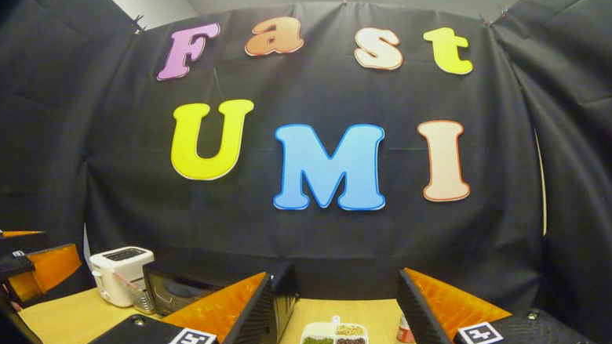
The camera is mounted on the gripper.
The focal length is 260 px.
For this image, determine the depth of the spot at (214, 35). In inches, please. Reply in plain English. The spot at (214, 35) lies at roughly 35.4 in from the camera.
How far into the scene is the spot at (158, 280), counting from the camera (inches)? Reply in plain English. From the lens, the spot at (158, 280) is about 17.8 in away.
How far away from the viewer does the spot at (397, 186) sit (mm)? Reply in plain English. Along the camera's viewing axis, the spot at (397, 186) is 713 mm out.
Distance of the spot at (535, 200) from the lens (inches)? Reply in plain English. The spot at (535, 200) appears at a camera distance of 23.7 in.
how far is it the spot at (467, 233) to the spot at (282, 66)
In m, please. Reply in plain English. The estimated distance from the spot at (282, 66) to the spot at (467, 233) is 0.896 m.
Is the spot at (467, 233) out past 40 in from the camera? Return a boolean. false
